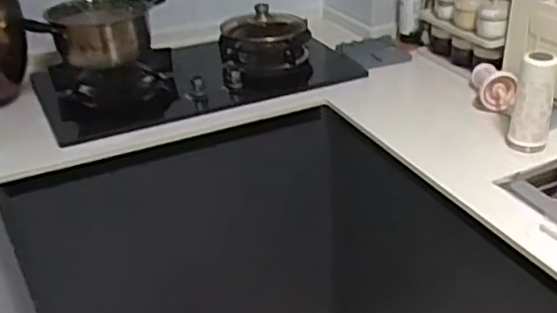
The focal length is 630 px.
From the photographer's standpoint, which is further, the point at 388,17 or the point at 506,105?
the point at 388,17

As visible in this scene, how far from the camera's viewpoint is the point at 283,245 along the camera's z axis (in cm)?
190.9

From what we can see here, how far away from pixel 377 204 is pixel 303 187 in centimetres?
21.3

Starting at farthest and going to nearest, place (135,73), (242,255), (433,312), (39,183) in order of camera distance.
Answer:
1. (242,255)
2. (433,312)
3. (135,73)
4. (39,183)

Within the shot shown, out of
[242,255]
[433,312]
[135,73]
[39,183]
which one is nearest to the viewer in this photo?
[39,183]

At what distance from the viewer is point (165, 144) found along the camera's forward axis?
1.561 m

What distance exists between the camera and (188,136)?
61.95 inches

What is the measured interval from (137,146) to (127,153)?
27mm

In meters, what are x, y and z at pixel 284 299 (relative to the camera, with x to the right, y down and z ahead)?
(0.023, 0.456, 2.004)

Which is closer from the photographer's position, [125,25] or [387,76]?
[125,25]

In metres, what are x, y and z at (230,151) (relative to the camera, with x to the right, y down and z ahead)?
(-0.123, -0.012, 1.719)

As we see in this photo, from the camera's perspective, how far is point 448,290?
174.3 centimetres

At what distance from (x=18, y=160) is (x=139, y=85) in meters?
0.390

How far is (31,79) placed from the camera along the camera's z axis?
1.561m

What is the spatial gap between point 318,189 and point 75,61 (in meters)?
0.686

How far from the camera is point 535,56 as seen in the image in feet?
3.897

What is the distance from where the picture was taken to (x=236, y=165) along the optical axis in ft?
5.784

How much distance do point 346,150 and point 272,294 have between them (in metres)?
0.620

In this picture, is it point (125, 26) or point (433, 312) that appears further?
point (433, 312)

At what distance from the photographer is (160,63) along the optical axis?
1.622 meters

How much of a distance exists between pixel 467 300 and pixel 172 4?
1.210 meters

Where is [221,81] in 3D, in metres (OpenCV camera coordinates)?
(-0.143, -0.195, 1.703)

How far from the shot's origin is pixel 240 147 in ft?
5.585
